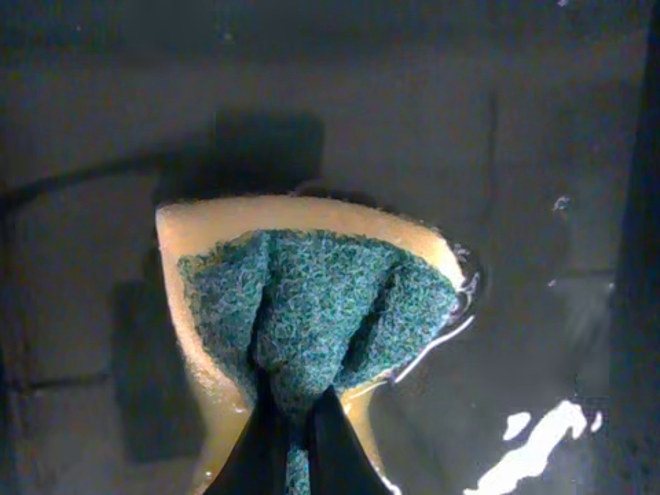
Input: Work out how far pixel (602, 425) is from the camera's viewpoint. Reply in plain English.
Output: 11.8 centimetres from the camera.
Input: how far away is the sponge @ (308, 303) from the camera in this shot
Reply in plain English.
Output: Maybe 8.6 centimetres.
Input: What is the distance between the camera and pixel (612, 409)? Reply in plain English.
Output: 11.8 centimetres, roughly.
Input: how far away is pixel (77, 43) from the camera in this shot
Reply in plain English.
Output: Somewhere near 8.2 centimetres.
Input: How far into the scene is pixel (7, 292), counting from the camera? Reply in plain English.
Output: It's 8.9 centimetres away.
